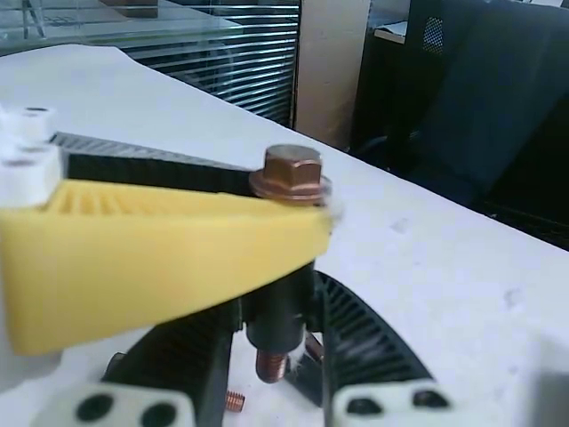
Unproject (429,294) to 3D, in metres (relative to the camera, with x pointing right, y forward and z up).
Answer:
(0.113, 0.307, -0.066)

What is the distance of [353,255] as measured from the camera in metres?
0.331

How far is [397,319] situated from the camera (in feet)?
0.920

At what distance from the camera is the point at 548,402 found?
243 mm

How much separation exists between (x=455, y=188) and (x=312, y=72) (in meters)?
0.741

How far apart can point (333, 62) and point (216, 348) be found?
1.145 m

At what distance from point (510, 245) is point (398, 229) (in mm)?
105

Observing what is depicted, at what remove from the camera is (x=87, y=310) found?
2.54 inches

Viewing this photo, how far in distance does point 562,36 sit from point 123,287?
1.477 feet

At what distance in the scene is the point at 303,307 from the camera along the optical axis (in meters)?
0.117

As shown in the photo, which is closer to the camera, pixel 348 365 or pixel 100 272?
pixel 100 272

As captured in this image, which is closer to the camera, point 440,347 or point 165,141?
point 440,347

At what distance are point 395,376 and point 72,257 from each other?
0.209 ft

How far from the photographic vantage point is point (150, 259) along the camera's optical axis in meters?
0.068

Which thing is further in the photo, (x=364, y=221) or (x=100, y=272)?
(x=364, y=221)

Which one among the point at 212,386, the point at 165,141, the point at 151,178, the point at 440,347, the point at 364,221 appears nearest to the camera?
the point at 212,386

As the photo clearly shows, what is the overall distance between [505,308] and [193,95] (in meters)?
0.453

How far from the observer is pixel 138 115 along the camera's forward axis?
486 mm

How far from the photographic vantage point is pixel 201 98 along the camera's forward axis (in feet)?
1.847

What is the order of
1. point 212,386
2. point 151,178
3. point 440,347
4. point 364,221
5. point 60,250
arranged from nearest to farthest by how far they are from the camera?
1. point 60,250
2. point 212,386
3. point 151,178
4. point 440,347
5. point 364,221

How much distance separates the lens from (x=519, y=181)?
49.4 centimetres

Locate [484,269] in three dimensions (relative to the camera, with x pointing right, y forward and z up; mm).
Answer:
(172, 341, -53)

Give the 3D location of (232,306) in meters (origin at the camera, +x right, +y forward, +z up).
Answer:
(-0.013, 0.111, -0.027)
